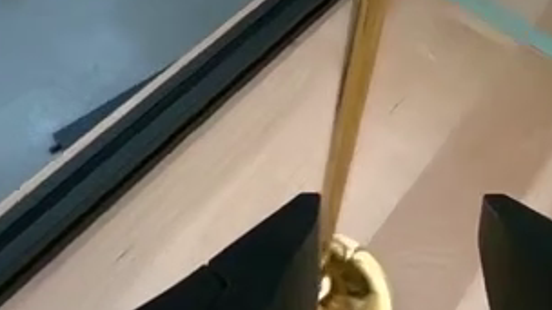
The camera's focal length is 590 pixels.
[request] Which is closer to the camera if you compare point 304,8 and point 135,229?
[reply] Point 135,229
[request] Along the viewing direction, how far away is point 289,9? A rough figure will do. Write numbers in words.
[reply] Thirty-two centimetres
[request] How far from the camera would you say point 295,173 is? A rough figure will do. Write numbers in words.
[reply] Twenty-eight centimetres
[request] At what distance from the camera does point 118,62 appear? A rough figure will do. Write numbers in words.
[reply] One hundred thirty-seven centimetres
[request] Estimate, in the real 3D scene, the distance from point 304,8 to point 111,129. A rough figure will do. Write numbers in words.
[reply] Twelve centimetres
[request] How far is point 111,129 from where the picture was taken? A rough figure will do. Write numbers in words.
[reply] Twenty-seven centimetres
